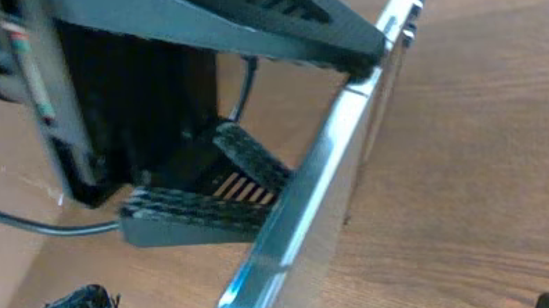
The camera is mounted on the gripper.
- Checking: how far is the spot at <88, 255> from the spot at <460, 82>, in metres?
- 0.567m
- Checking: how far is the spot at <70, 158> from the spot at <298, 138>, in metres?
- 0.360m
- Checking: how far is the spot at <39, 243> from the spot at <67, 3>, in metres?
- 0.806m
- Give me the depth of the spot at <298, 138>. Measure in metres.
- 0.510m
